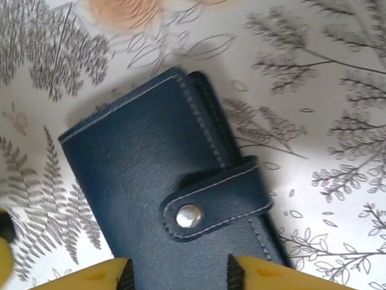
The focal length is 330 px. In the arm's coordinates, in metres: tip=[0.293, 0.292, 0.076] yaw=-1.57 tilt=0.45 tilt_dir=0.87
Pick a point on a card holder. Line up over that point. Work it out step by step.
Card holder: at (159, 189)
Where the gripper would land: (213, 222)
Offset right in the image ≈ -0.025 m
Offset up in the image ≈ 0.011 m
Image right, in the arm's axes = (cos(yaw), sin(yaw)) = (cos(-1.57), sin(-1.57)) = (0.001, -1.000)
Image up, in the arm's axes = (-sin(yaw), cos(yaw)) = (1.000, 0.001)
Move = offset right × image right + offset up × image up = -0.025 × (0.001, -1.000) + 0.011 × (1.000, 0.001) = (0.011, 0.025) m
Target = tip + move = (0.293, 0.292) + (0.011, 0.025) = (0.304, 0.317) m
Length of the move = √(0.011² + 0.025²) = 0.027 m
Lined up already (within 0.02 m)? 0.027 ≥ 0.02, so no
